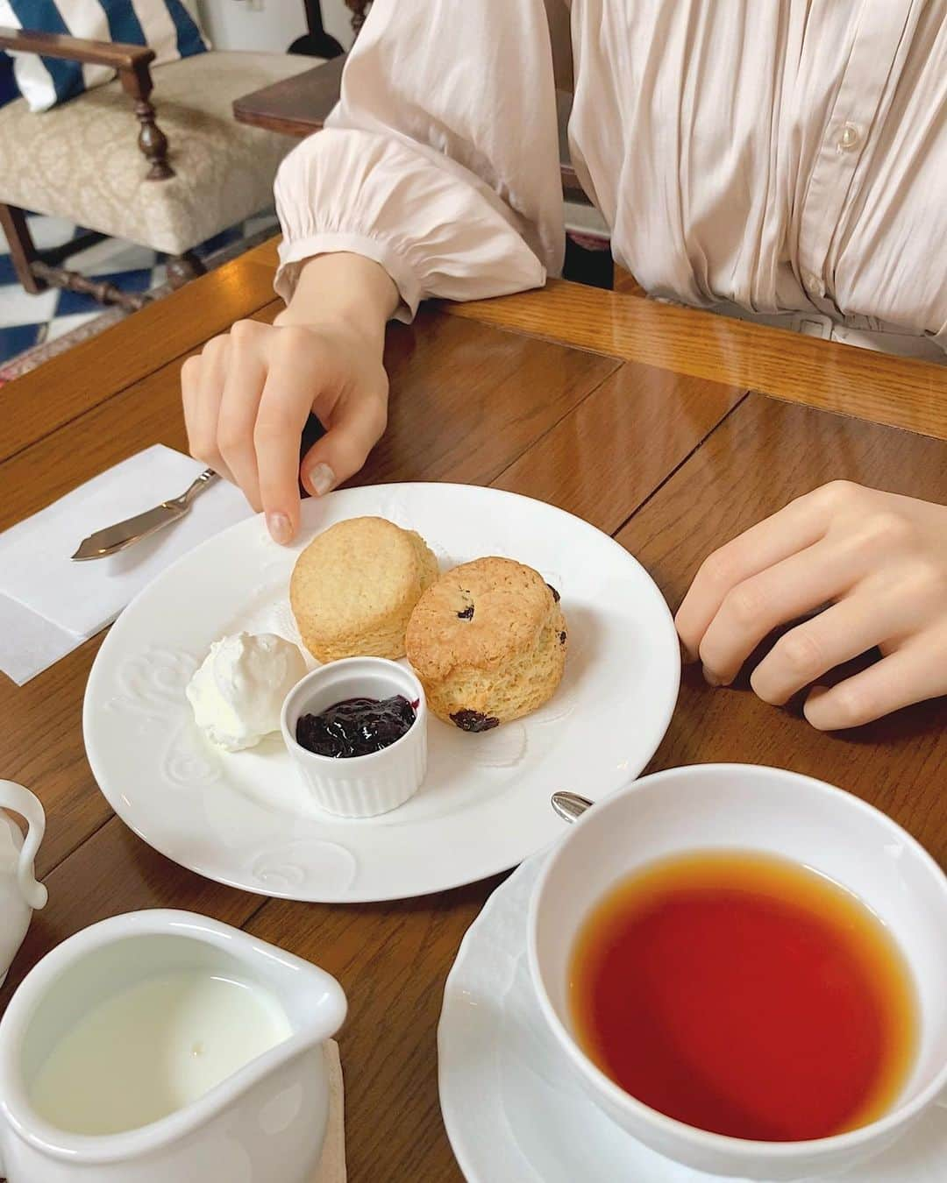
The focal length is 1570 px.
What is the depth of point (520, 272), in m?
0.783
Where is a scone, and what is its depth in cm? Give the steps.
Pixel: (487, 644)
Endpoints: (462, 727), (511, 560)
Size in the image = sqrt((511 - 462)^2 + (727 - 560)^2) = 174 px
Actual size: about 6.4 cm
Distance = focal length * actual size / size in the image = 1570 * 6.4 / 174 = 57.7 cm
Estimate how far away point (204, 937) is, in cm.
44.4
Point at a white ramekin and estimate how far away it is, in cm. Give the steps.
Pixel: (373, 768)
Endpoints: (345, 659), (373, 815)
Size in the image = sqrt((373 - 345)^2 + (815 - 659)^2) = 158 px
Actual size: about 5.5 cm
Distance = focal length * actual size / size in the image = 1570 * 5.5 / 158 = 54.7 cm
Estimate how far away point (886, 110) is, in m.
0.693
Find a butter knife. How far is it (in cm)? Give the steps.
Pixel: (141, 523)
Endpoints: (74, 560), (216, 479)
Size in the image = sqrt((216 - 74)^2 + (560 - 479)^2) = 163 px
Actual size: about 6.9 cm
Distance = focal length * actual size / size in the image = 1570 * 6.9 / 163 = 66.5 cm
